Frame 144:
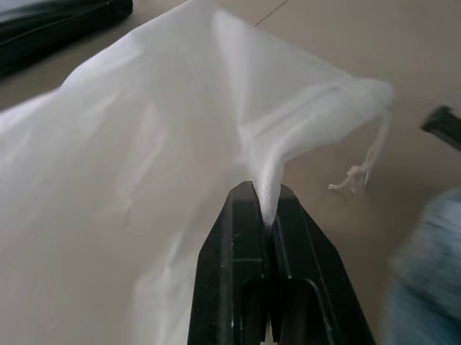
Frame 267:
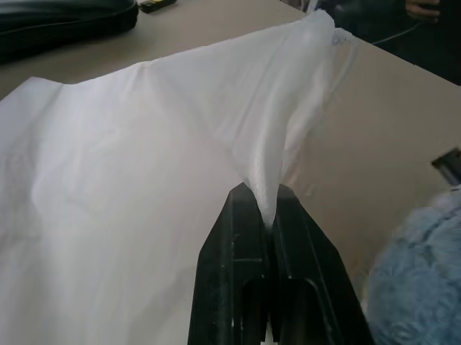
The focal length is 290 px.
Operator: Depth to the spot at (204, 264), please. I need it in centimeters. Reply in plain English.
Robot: That's 6.1 centimeters.
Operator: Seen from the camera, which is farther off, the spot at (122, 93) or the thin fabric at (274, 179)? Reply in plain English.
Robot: The spot at (122, 93) is the more distant one.
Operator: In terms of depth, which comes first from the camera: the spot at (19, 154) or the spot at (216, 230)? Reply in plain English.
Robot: The spot at (216, 230).
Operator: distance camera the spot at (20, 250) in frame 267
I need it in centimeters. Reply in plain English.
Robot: It's about 14.6 centimeters away.
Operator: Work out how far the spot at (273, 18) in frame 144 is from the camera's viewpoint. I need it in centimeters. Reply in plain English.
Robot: It's about 32.5 centimeters away.
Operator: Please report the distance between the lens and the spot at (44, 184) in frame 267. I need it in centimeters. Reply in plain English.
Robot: The depth is 17.5 centimeters.
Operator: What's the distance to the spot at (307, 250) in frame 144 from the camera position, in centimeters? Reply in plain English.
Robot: 6.2 centimeters or so.
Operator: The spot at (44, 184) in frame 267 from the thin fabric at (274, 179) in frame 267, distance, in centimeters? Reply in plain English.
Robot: Just about 16.1 centimeters.
